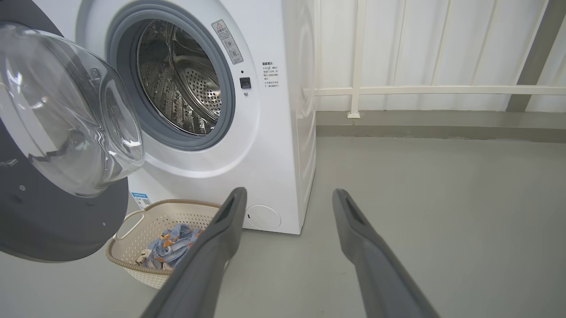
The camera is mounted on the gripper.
I'd like the distance from the camera to the spot at pixel (x=434, y=107).
[A] 393.1 centimetres [B] 221.8 centimetres [C] 125.2 centimetres
[C]
Tell me how far into the scene the spot at pixel (x=428, y=199) sits, measured from the camera.
[A] 143.9 centimetres [B] 74.4 centimetres [C] 278.4 centimetres
[B]
Which one is more in the foreground, the spot at pixel (x=210, y=12) or the spot at pixel (x=507, y=291)?
[A] the spot at pixel (x=210, y=12) [B] the spot at pixel (x=507, y=291)
[A]
